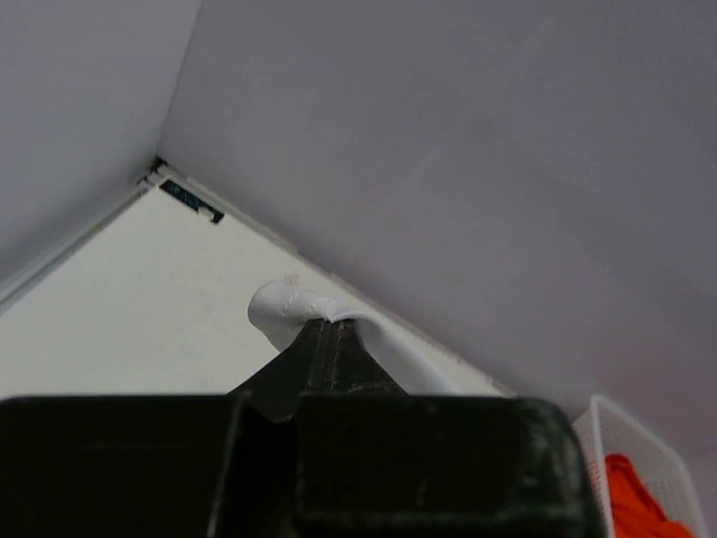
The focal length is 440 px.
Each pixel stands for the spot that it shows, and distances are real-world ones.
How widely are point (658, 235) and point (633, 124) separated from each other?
0.176 meters

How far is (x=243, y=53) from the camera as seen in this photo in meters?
0.618

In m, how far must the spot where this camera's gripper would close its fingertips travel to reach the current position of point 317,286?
0.622

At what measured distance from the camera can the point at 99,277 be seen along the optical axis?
570 mm

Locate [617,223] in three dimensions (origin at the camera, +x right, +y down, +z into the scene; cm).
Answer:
(38.6, -7.2, 62.8)

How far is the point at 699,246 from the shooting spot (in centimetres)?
61.7

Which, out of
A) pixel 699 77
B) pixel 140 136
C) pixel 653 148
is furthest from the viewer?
pixel 140 136

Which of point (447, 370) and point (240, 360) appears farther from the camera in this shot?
point (447, 370)

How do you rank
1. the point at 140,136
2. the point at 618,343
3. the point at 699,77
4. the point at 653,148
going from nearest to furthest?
the point at 699,77
the point at 653,148
the point at 140,136
the point at 618,343

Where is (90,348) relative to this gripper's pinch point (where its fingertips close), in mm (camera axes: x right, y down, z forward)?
(-301, 71, 365)

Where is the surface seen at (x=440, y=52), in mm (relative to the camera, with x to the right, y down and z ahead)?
(115, -279, 552)

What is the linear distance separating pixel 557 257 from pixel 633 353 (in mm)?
252

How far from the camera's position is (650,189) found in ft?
1.929

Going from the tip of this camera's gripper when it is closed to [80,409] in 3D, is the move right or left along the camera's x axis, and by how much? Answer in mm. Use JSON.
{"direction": "left", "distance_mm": 16}

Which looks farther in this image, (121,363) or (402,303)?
(402,303)

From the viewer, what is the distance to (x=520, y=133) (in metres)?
0.588

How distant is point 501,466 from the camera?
32 millimetres

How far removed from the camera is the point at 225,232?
72.8 centimetres

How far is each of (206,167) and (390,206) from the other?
0.324 metres

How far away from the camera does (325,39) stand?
1.900 feet

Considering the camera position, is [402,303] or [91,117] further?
[402,303]

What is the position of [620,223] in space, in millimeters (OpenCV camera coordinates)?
(389, -72, 628)

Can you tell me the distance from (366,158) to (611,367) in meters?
0.582

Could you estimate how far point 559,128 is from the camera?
0.571 m

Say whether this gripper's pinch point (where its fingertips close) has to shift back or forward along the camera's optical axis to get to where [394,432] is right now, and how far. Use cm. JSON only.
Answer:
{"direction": "back", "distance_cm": 11.6}

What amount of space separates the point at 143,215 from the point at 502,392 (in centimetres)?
72.4

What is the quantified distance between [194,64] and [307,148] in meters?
0.205
